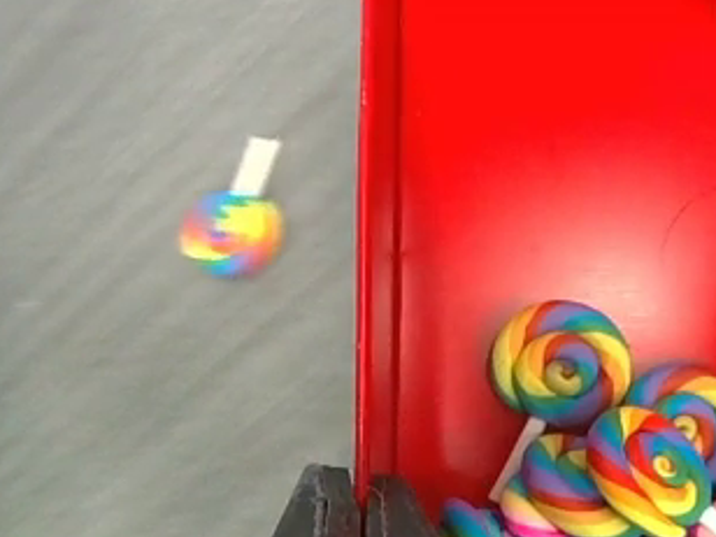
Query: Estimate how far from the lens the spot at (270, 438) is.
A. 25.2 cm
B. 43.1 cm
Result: A.
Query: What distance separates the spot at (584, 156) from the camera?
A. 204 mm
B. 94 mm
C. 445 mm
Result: A.
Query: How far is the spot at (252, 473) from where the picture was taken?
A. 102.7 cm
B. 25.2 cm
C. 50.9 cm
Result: B.
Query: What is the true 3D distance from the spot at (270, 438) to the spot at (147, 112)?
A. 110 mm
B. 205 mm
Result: A.
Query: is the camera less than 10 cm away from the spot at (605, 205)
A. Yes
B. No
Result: B.
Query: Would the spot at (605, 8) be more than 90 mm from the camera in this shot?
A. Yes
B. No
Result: A.
